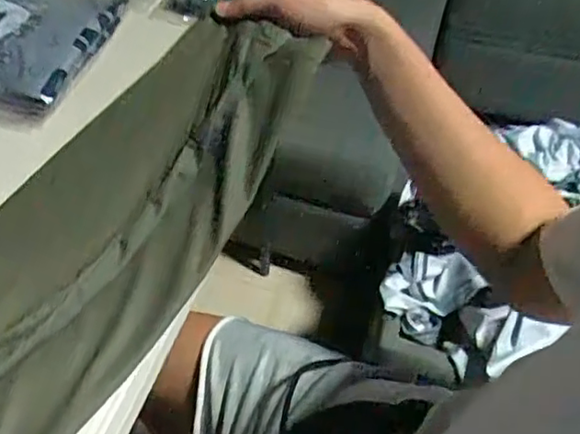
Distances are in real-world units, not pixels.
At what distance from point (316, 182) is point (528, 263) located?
67.1 cm

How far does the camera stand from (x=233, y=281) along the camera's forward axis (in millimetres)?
1408

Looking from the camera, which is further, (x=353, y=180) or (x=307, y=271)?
(x=307, y=271)

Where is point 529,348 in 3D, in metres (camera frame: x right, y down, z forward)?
(0.322, 0.178, 0.868)

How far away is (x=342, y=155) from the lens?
42.25 inches

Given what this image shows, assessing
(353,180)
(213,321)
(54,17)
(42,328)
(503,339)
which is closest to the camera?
(42,328)

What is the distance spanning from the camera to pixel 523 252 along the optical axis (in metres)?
0.51

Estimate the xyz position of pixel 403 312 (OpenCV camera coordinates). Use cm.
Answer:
(17.5, 15.1, 98.9)

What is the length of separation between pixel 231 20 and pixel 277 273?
37.50 inches

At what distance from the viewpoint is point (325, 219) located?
4.210ft

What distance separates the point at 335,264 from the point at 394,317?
0.41m

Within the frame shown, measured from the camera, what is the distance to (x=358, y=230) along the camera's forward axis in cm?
130.1

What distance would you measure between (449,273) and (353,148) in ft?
0.85

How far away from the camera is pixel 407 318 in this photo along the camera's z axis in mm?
993

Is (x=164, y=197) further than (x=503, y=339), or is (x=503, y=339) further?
(x=503, y=339)

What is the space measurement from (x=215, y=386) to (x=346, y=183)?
22.82 inches

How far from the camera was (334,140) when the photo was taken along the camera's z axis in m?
1.04

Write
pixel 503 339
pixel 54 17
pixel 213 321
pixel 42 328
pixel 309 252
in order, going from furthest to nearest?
pixel 309 252
pixel 503 339
pixel 213 321
pixel 54 17
pixel 42 328

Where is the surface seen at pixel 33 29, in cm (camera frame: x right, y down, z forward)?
(-28.6, -20.9, 65.8)

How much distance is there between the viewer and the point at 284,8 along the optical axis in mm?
510

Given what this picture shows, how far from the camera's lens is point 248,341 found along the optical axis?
684 millimetres

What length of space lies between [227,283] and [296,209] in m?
0.28

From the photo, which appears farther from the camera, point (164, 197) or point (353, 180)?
point (353, 180)
